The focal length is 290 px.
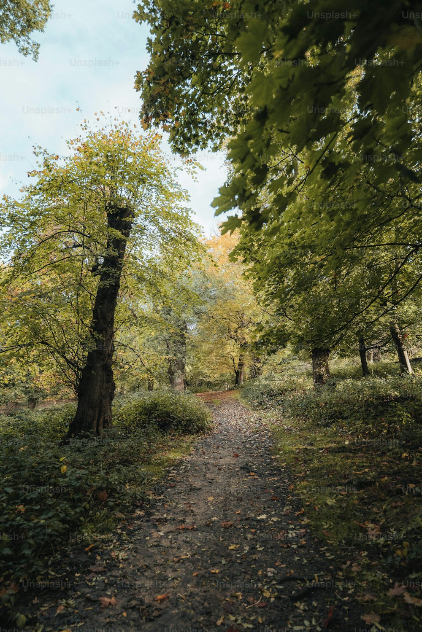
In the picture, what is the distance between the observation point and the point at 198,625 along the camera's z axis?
8.32ft

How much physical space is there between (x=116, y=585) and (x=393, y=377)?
36.8 feet

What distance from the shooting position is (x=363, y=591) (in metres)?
2.59

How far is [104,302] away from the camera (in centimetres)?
806

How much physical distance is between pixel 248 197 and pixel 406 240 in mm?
4974

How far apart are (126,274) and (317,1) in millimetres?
8141

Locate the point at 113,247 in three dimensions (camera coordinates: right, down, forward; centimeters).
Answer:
(-254, -178, 749)

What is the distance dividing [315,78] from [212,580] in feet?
14.2

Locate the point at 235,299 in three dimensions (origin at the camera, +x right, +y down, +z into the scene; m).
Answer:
(1.90, -1.26, 22.09)

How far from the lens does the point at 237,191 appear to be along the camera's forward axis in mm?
1825

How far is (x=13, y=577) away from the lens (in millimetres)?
2834

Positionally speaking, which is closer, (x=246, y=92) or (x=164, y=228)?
(x=246, y=92)

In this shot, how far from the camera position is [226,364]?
90.2 ft

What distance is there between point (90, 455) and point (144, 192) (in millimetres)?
7048

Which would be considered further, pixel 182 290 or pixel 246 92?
pixel 182 290

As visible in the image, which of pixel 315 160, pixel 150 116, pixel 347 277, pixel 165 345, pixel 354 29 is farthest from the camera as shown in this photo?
pixel 165 345

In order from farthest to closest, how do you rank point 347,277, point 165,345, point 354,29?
1. point 165,345
2. point 347,277
3. point 354,29

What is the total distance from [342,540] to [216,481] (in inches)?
122

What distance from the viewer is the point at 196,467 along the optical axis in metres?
6.93

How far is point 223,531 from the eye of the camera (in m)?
4.04

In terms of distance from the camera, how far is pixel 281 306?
526cm

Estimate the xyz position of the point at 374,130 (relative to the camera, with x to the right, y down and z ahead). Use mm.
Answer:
(1036, -1176, 1822)

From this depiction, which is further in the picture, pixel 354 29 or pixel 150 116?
pixel 150 116
